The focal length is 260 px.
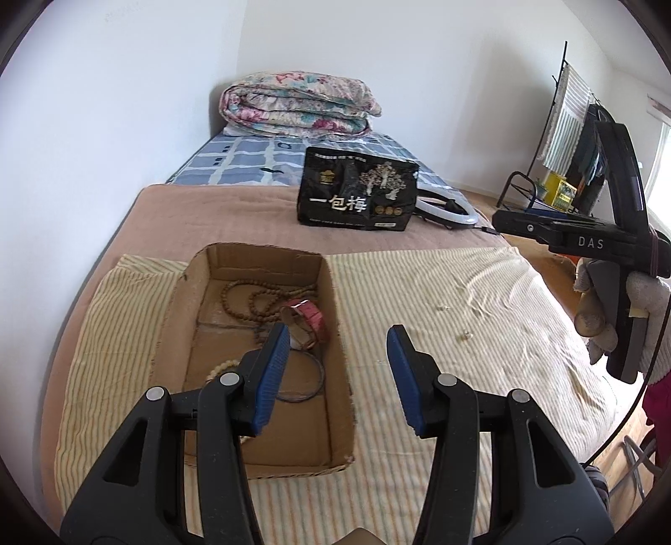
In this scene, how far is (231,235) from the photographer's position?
43.2cm

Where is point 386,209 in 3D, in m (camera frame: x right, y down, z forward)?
(0.100, -0.110, 0.505)

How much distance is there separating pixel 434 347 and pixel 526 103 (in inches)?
93.21

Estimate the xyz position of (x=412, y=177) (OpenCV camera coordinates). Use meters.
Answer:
(0.156, -0.179, 0.494)

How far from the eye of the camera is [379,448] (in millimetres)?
213

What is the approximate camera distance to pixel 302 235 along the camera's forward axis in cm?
47.0

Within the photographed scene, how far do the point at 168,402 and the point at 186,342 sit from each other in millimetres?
218

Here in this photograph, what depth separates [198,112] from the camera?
2.489ft

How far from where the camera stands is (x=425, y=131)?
1.610 m

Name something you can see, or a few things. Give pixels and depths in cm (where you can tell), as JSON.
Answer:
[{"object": "pink-strapped watch", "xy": [308, 323], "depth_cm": 25.6}, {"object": "thin dark bangle", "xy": [304, 377]}]

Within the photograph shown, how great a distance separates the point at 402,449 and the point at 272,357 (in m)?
0.220

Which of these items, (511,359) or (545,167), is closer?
(511,359)

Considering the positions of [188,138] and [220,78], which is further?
[220,78]

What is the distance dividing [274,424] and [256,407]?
188 mm

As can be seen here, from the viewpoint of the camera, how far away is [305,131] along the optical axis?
3.529 feet

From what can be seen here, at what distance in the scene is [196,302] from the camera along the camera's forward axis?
0.287 m

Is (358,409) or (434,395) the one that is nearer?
(434,395)

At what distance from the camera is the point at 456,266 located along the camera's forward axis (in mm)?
478
